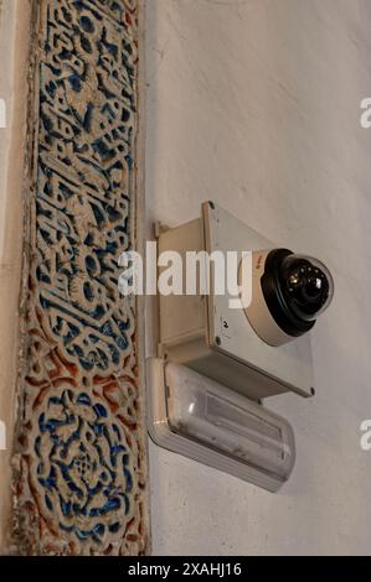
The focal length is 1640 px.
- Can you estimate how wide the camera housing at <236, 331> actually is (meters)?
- 0.24m.
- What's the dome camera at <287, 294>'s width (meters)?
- 0.12m.
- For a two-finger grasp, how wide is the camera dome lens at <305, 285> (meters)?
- 0.09m.
